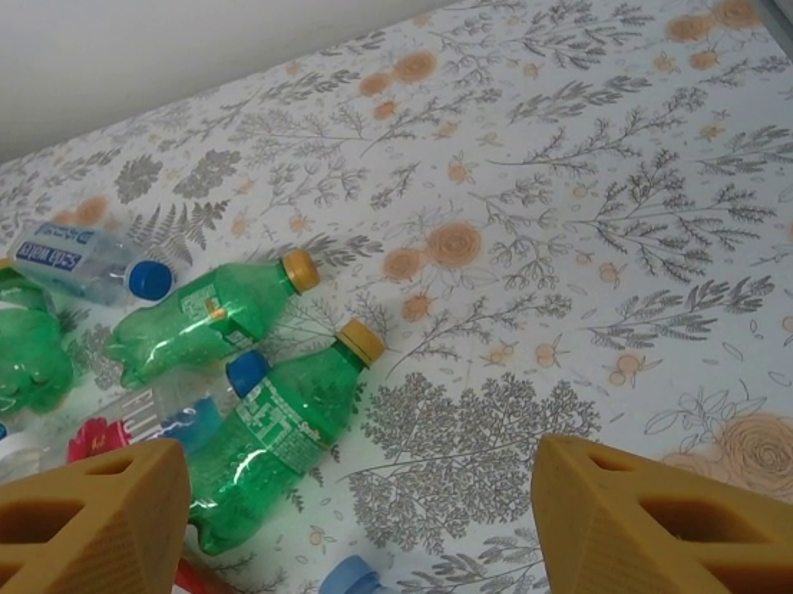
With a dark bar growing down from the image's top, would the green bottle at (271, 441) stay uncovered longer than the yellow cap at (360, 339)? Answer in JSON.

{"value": "yes"}

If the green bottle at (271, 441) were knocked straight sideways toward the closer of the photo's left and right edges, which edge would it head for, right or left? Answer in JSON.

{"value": "left"}

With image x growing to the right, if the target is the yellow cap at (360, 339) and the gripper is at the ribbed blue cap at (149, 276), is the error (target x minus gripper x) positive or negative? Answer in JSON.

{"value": "positive"}

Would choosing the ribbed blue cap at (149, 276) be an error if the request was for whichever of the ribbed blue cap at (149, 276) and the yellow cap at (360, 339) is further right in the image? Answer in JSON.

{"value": "yes"}

